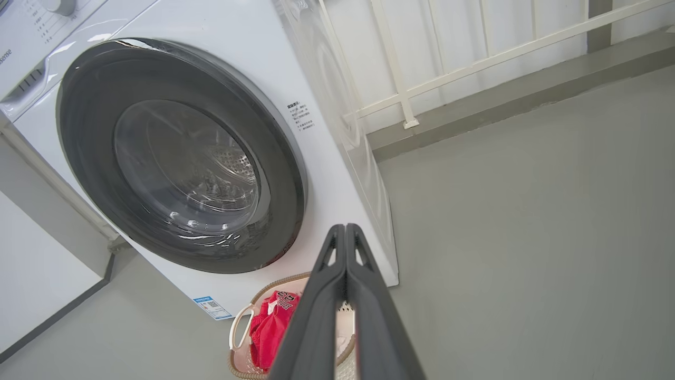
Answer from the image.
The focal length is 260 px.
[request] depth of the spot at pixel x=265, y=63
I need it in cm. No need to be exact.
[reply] About 39 centimetres.
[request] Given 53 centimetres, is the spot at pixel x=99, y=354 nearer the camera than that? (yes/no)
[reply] No.
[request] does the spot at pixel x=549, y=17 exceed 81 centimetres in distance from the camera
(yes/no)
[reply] Yes.
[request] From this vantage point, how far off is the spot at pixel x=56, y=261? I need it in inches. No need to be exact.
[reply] It's 59 inches away.
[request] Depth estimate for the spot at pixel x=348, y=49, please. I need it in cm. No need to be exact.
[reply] Around 124 centimetres.
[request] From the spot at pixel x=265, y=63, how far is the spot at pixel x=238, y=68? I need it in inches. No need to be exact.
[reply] Roughly 2 inches in a straight line.
